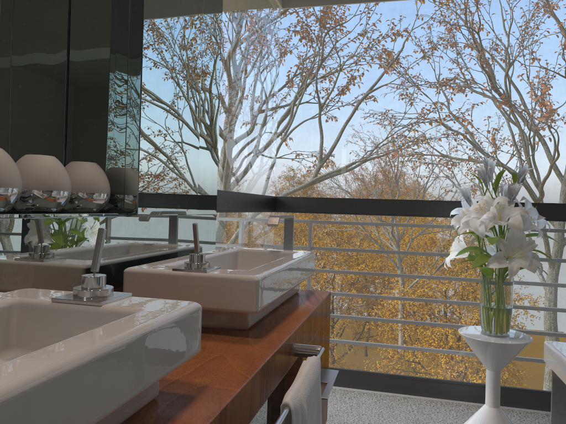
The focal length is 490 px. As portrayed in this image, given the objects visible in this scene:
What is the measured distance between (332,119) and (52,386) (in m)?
19.3

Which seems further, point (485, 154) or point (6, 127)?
point (485, 154)

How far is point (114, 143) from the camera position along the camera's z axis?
136 cm

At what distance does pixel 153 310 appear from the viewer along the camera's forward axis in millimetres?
736

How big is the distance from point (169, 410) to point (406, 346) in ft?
19.9

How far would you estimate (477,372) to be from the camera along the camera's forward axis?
3173cm

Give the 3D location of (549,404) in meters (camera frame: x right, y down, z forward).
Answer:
(1.38, 1.03, 2.54)

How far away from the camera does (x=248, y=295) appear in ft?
3.70

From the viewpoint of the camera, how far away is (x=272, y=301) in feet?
4.09

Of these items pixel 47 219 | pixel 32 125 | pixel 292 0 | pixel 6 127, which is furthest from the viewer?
pixel 292 0

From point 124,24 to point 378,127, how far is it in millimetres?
3800

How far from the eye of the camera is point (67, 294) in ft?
2.67

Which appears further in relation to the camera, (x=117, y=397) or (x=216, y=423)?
(x=216, y=423)

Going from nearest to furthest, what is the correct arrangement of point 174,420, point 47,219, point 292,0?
point 174,420
point 47,219
point 292,0

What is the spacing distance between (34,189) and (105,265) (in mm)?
265

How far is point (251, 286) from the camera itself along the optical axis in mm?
1127

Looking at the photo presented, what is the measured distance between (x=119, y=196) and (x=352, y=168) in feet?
46.1

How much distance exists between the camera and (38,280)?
3.31ft

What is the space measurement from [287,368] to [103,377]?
2.25 ft

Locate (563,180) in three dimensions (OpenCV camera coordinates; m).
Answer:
(8.27, -0.78, 14.45)

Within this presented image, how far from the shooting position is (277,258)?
1.82m

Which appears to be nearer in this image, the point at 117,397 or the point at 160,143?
the point at 117,397

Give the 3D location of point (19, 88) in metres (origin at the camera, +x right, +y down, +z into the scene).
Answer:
(-0.66, -0.30, 1.22)
